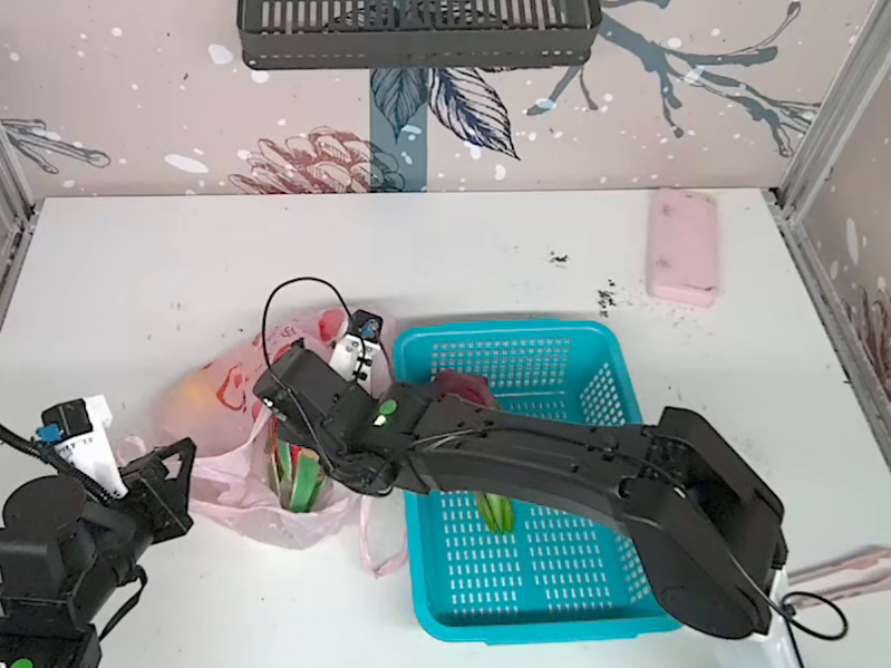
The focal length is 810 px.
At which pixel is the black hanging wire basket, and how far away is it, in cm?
(364, 7), 110.0 cm
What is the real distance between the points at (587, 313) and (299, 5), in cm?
55.9
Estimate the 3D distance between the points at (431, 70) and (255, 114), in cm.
25.6
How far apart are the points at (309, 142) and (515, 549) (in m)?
0.654
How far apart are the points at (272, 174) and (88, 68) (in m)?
0.309
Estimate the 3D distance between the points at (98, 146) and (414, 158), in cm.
48.2
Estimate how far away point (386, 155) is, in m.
1.252
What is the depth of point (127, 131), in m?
1.193
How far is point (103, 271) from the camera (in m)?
1.173
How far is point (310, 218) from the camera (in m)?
1.266
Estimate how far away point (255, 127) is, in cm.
119.5
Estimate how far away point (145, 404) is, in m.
1.008
